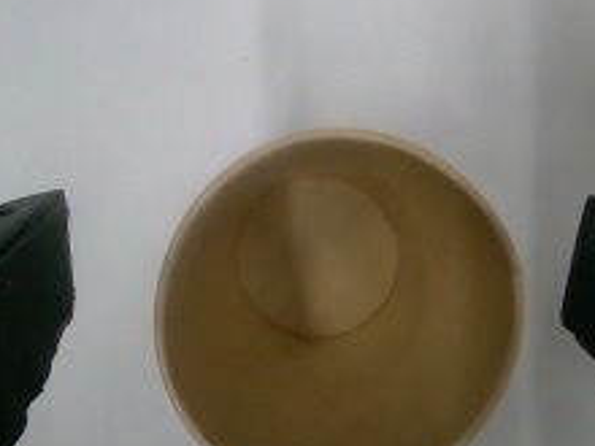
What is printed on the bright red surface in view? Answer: The surface is plain and whitish, not red.
From where this photo was taken, how far away is the spot at (101, 331)? In inches, please. Number only. Answer: 8
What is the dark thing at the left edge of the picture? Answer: It looks like one of your own gripper's fingers.
So which is further, the spot at (231, 195) or the cup at (336, 331)? Answer: cup at (336, 331)
Give the 3D distance separating the cup at (336, 331) and the spot at (231, 195). In inches, please. Number only. Answer: 3
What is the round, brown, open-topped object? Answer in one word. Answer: Cup
